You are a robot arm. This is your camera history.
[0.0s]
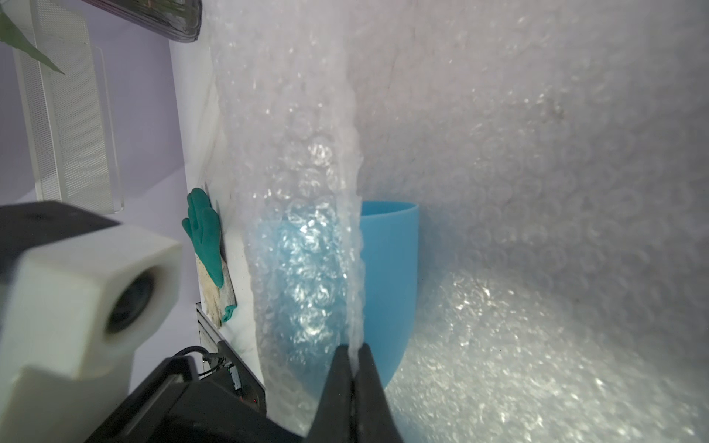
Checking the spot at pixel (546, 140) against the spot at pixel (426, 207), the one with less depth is the spot at pixel (546, 140).
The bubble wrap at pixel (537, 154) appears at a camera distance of 10.4 cm.
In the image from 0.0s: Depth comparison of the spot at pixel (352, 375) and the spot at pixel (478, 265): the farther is the spot at pixel (478, 265).
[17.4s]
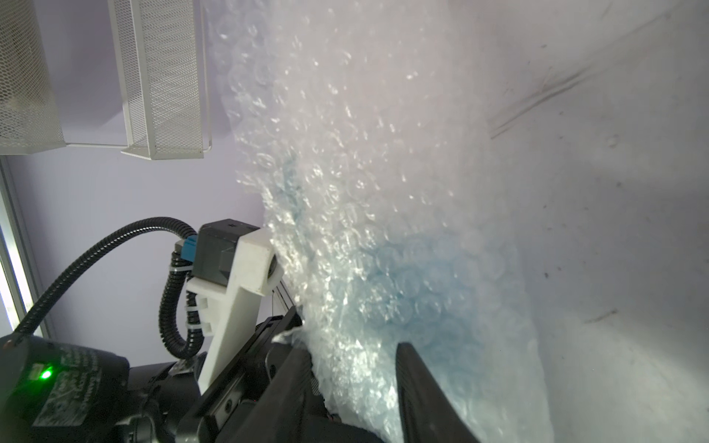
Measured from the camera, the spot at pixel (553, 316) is 11.9 cm away.
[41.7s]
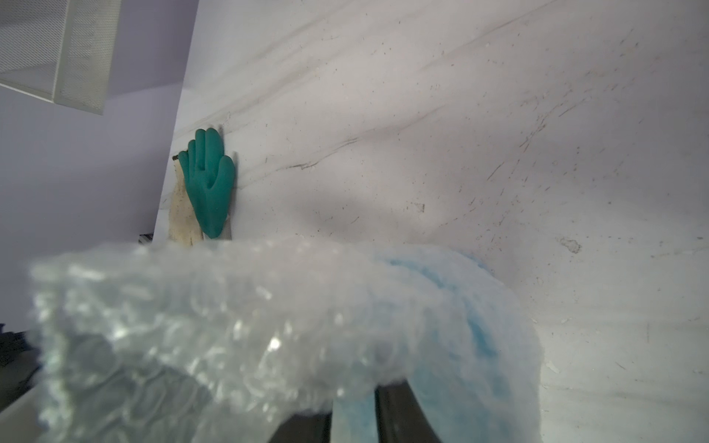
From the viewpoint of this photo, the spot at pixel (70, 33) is 32.2 cm away.
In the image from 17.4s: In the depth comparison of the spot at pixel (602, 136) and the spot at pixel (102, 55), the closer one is the spot at pixel (602, 136).
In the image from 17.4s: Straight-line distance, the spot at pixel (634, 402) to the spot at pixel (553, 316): 3.5 cm.
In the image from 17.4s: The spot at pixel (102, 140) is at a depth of 39.3 cm.
